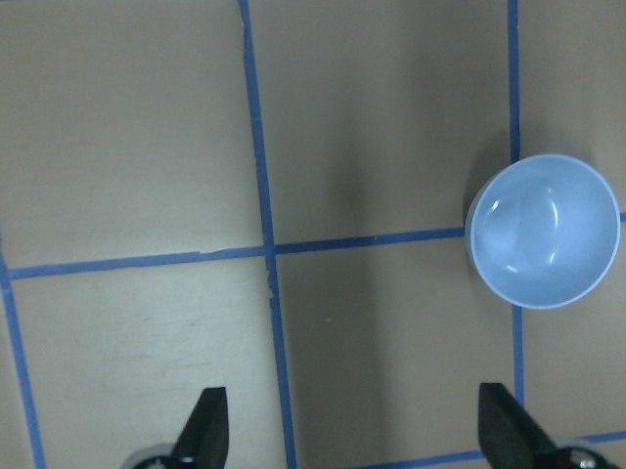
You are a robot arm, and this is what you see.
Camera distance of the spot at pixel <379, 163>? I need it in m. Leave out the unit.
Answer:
0.443
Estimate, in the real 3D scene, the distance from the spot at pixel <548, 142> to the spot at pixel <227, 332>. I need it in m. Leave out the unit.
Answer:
0.376
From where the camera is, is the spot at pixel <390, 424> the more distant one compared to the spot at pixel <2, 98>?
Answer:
Yep.
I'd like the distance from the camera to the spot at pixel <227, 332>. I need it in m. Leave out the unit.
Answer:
0.454
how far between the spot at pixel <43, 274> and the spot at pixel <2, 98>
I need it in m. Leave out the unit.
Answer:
0.165
